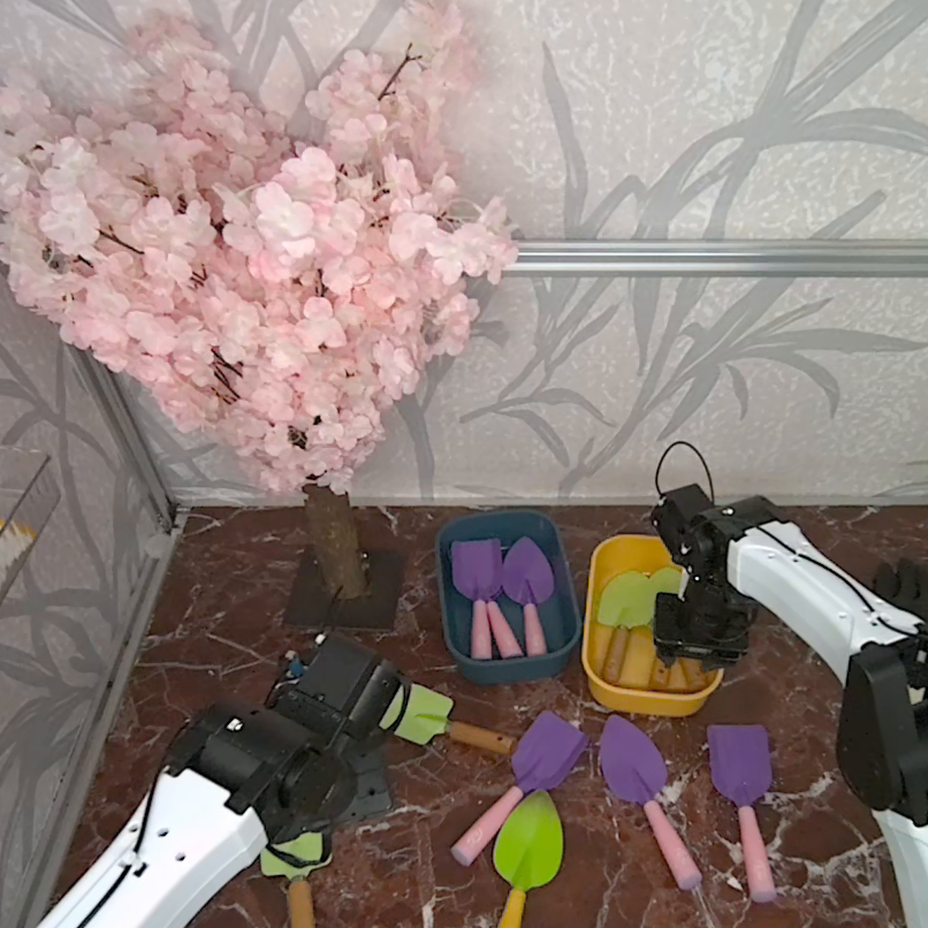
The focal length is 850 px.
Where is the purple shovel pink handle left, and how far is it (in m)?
(476, 565), 1.134 m
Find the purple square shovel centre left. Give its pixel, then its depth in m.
(485, 591), 1.116 m
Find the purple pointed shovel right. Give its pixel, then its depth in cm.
(526, 570), 113.5 cm
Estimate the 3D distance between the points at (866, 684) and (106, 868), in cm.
49.0
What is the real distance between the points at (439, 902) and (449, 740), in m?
0.183
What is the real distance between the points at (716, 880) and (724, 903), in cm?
2.5
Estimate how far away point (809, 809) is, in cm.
93.7
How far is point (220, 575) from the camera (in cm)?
115.6
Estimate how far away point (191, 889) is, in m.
0.469
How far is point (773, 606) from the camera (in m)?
0.726
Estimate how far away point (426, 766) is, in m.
0.971
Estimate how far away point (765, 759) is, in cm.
95.5
